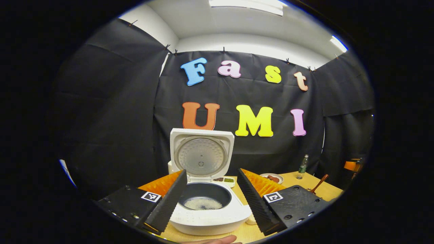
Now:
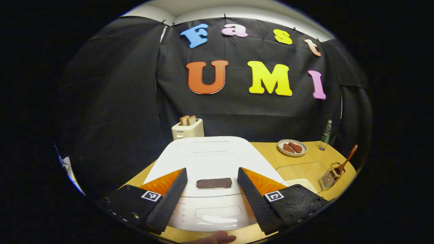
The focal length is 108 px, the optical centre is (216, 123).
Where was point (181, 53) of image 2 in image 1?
[179, 89]
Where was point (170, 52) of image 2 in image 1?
[169, 86]
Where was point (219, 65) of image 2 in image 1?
[211, 108]
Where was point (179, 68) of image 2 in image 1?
[175, 105]
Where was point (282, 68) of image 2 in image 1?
[266, 111]
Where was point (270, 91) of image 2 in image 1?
[253, 134]
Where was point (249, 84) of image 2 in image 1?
[235, 127]
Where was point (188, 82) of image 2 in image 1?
[182, 122]
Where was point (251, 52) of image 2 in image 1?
[240, 95]
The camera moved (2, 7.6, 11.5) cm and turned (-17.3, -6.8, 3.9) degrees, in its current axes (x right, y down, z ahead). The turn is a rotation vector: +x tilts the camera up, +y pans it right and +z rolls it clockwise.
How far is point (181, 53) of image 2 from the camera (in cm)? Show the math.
Same point in image 1: (179, 89)
Lens distortion: too large to triangulate
Depth by eye ≈ 65.4 cm
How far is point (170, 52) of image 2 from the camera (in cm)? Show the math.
Same point in image 1: (169, 86)
Lens distortion: too large to triangulate
Depth by eye ≈ 63.4 cm
